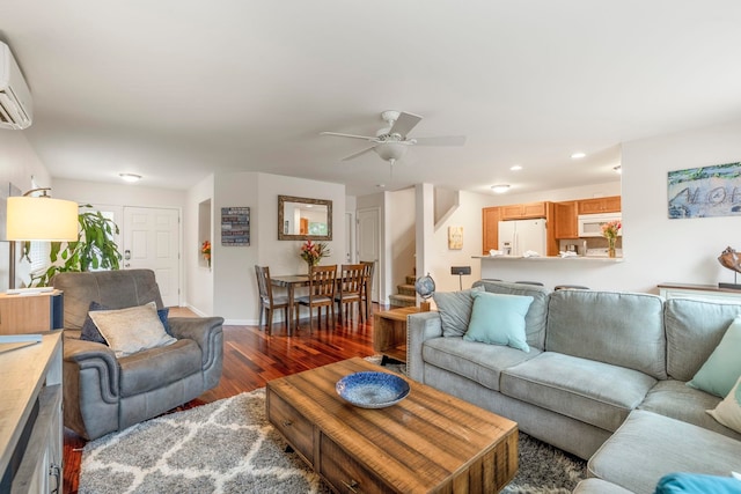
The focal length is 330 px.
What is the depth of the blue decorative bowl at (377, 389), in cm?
178.0
